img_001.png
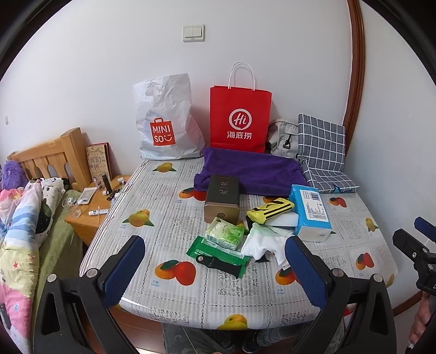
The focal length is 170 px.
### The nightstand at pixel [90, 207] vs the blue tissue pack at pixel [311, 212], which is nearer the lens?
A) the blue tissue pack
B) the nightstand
A

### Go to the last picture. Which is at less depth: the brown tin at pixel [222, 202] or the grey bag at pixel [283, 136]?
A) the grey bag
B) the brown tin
B

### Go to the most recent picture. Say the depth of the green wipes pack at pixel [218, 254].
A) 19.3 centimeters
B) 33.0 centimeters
B

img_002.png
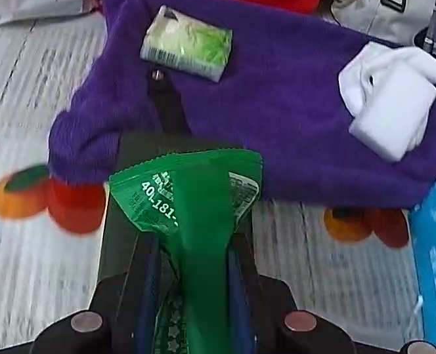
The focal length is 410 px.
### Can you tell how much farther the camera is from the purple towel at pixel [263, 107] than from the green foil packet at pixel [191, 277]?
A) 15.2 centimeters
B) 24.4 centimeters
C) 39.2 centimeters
B

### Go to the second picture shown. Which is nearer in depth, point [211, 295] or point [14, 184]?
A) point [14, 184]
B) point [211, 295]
B

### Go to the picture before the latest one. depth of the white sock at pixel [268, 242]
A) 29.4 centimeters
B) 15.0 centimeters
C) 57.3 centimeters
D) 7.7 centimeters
A

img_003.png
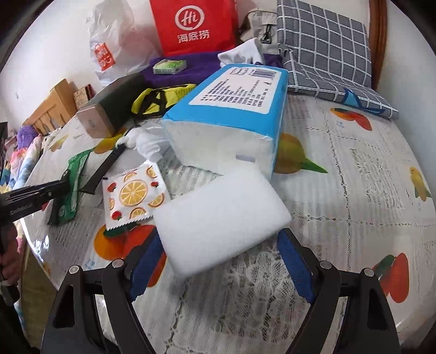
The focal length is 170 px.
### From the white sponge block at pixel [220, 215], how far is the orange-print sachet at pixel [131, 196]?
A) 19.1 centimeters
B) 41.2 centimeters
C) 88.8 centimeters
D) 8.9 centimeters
D

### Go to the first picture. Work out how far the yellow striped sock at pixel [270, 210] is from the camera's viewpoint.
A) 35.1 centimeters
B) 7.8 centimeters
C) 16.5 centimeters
A

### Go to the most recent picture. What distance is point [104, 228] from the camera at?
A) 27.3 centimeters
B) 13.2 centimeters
B

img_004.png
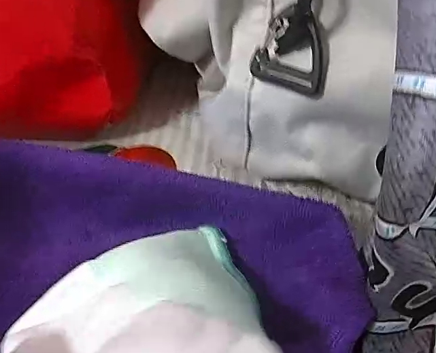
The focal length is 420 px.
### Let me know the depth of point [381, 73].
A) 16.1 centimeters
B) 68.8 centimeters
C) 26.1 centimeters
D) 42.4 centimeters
A

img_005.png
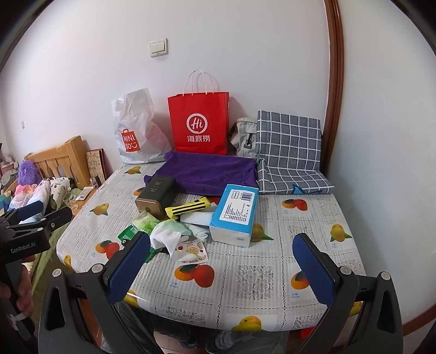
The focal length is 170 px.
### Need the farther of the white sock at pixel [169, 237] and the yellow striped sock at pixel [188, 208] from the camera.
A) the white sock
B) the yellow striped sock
B

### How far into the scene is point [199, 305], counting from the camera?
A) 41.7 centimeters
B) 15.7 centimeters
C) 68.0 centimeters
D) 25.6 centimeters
D

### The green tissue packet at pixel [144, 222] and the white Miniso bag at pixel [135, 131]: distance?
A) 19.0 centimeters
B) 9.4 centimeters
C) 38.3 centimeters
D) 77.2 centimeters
C

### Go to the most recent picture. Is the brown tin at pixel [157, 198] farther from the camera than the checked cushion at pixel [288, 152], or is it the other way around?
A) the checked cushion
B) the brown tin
A

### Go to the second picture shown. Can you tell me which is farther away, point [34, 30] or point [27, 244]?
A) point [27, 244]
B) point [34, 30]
B

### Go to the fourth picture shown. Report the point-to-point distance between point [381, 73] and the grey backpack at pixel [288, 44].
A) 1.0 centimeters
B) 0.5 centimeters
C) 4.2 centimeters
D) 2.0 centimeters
C

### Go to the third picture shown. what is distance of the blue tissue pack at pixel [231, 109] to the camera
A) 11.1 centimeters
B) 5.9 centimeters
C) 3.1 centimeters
A

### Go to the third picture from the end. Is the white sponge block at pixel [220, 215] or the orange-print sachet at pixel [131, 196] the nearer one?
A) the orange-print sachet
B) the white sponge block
B

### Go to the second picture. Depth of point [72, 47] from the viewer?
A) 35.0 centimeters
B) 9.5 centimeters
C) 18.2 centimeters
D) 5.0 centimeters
A

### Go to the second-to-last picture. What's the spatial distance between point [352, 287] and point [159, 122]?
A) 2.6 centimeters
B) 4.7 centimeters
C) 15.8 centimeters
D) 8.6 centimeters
C

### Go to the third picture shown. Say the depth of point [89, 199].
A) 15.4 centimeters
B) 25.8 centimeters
A

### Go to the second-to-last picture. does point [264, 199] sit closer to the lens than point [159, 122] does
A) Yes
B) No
A

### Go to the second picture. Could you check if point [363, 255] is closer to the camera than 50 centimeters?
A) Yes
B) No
A

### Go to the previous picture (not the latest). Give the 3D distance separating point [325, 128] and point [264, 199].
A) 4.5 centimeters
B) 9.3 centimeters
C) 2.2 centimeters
A

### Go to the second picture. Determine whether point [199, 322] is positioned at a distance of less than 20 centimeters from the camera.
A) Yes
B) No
A

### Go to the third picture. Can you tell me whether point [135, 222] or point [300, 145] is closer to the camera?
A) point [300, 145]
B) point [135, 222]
B

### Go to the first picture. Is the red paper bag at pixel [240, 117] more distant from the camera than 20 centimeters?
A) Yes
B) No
A

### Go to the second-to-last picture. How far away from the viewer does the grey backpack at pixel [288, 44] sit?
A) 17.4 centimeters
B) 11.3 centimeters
A

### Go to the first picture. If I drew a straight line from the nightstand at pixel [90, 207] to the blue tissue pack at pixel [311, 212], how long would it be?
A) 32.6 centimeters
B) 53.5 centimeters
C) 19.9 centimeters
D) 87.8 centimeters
D

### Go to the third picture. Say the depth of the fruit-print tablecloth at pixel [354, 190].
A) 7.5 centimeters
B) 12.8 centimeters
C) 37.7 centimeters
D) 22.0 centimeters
B

